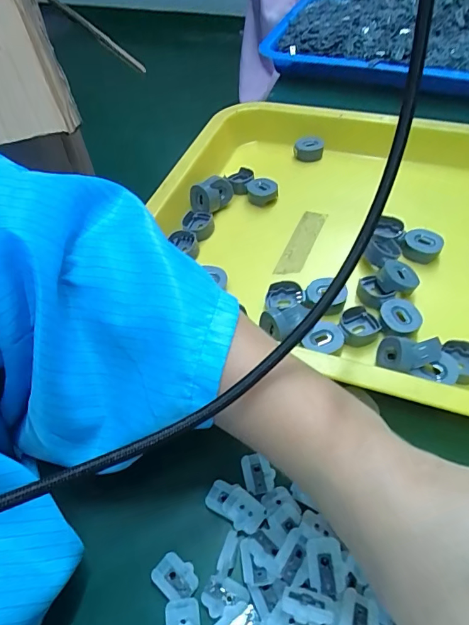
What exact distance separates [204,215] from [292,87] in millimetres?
301

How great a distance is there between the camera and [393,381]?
0.775ft

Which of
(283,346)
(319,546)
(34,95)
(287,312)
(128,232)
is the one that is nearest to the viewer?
(283,346)

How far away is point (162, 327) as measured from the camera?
0.19 m

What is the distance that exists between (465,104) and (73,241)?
52.4 cm

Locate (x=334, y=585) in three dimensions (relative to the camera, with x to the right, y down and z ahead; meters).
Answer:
(0.044, 0.120, 0.187)

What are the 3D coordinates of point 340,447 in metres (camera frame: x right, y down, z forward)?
(0.040, 0.050, 0.158)

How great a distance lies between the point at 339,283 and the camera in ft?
0.57

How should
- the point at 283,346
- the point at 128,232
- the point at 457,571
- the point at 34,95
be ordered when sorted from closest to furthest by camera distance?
the point at 457,571, the point at 283,346, the point at 128,232, the point at 34,95

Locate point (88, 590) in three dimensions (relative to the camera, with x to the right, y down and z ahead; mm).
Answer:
(-73, 139, 212)

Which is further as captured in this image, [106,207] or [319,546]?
[106,207]

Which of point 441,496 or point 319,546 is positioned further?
point 319,546

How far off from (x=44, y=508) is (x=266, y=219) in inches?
10.73

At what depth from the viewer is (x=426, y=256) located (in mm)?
323

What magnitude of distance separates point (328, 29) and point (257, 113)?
7.45 inches

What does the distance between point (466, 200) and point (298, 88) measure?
0.30 m

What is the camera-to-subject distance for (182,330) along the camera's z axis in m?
0.19

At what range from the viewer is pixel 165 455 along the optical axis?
25.1 cm

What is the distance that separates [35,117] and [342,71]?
417 millimetres

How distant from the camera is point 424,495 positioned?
14.0 centimetres

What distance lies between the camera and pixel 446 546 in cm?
12.6

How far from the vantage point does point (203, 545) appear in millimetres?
222

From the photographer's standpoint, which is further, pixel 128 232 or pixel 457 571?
pixel 128 232
